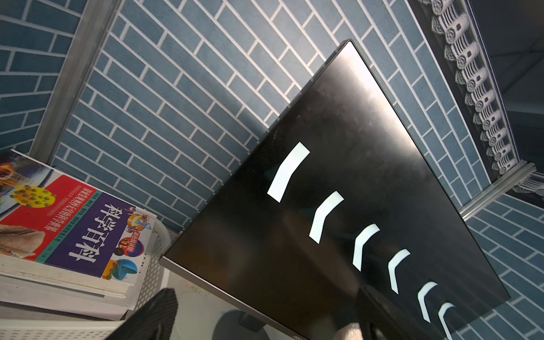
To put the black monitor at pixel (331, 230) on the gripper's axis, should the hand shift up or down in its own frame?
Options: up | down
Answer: down
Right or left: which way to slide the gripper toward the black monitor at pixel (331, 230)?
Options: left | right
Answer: right
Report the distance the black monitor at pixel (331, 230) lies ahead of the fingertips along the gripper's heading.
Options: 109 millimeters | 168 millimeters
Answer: 168 millimeters
